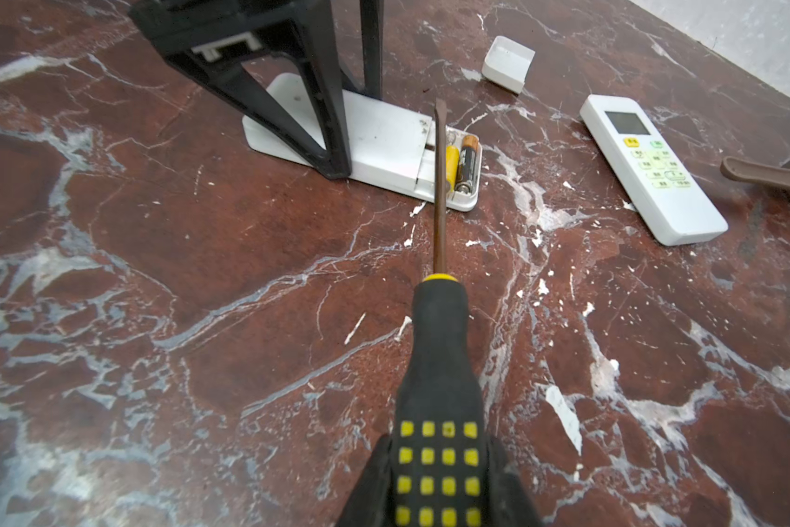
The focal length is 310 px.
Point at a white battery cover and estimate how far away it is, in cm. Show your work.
Position in the image: (507, 64)
Endpoints: (487, 53), (526, 73)
Span in the image = √((526 − 487)² + (73 − 53)²) = 44 px
True span ≈ 3.9 cm
Distance = focal length × true span / span in the image = 310 × 3.9 / 44 = 27.5 cm
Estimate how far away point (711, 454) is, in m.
0.154
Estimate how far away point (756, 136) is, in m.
0.339
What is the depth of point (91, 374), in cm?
11.1
